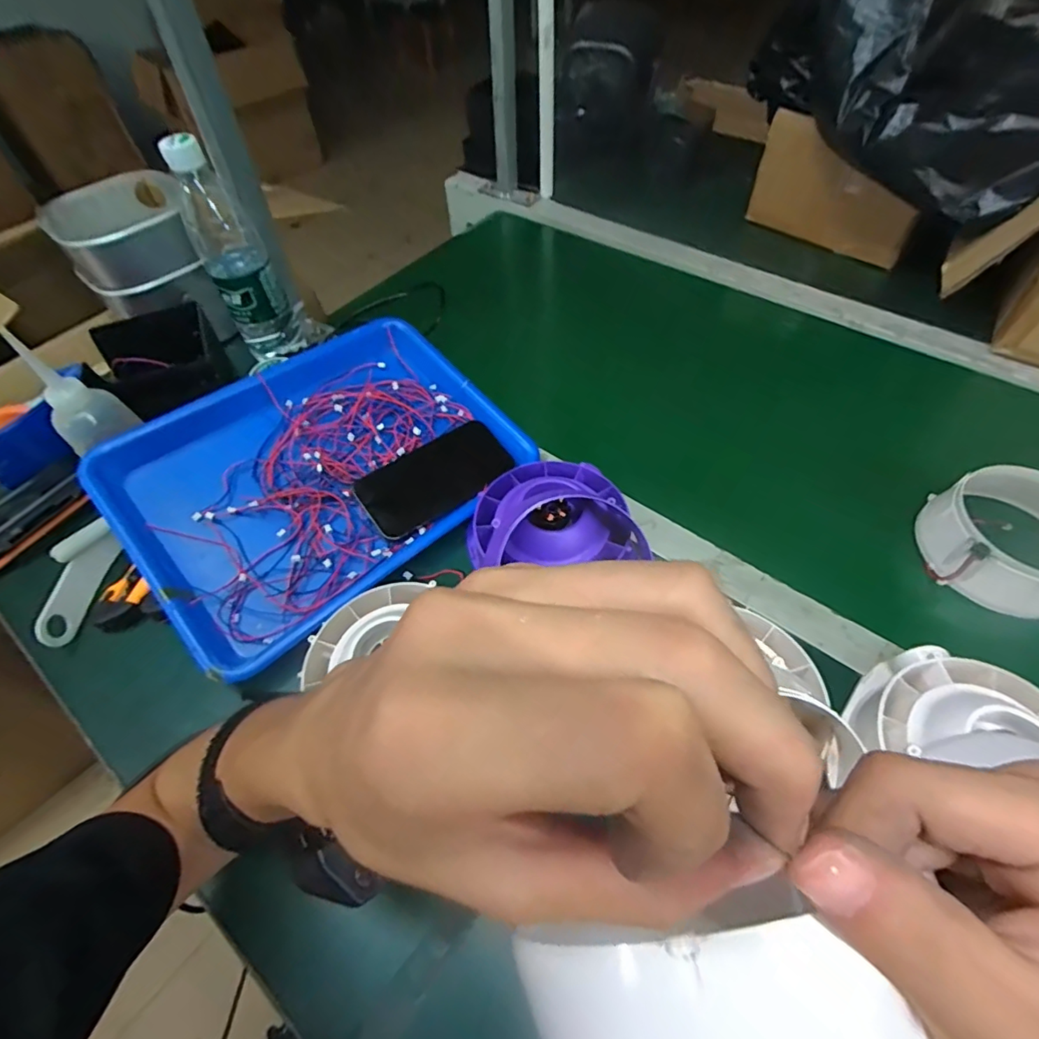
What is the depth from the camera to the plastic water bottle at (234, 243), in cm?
57.6
